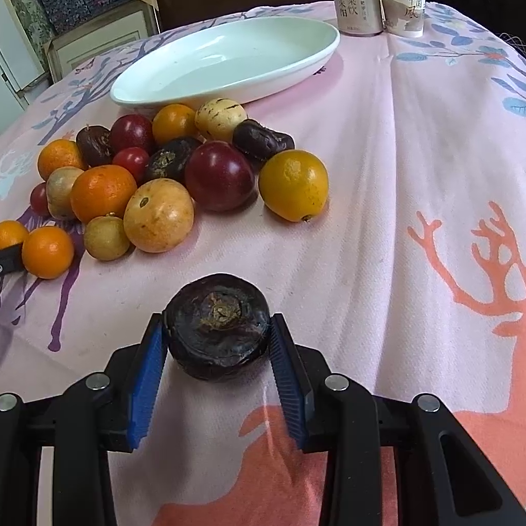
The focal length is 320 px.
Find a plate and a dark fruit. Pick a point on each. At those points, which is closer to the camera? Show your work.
Plate: pixel (249, 59), depth ≈ 32.8 cm
Dark fruit: pixel (217, 319), depth ≈ 11.0 cm
Compare the depths: 11.0 < 32.8
Answer: dark fruit
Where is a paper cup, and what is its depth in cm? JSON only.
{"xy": [398, 18], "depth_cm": 28.0}
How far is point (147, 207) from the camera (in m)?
0.168
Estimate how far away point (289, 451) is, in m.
0.097
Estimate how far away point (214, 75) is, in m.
0.321
